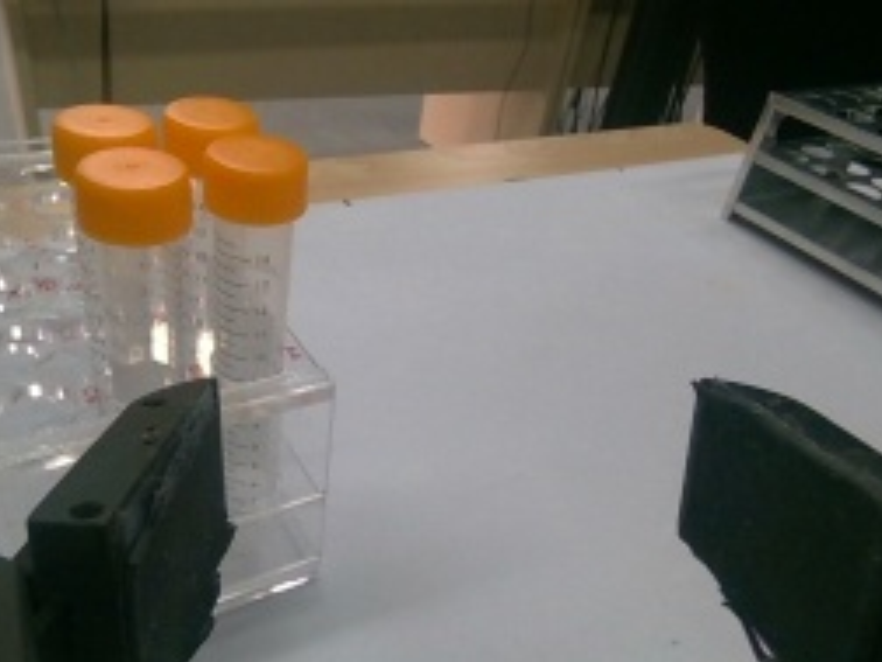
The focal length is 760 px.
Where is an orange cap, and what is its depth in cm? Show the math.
Pixel: (134, 187)
Edges: (78, 196), (190, 196)
Span in the image = 190 − 78 = 112 px
Real span ≈ 2.0 cm
Depth = focal length × real span ÷ span in the image = 760 × 2.0 ÷ 112 = 13.6 cm
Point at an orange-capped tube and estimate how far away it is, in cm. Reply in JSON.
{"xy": [92, 127], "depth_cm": 15.2}
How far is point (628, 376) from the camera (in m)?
0.319
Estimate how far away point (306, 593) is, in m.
0.219
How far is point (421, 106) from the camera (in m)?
2.475
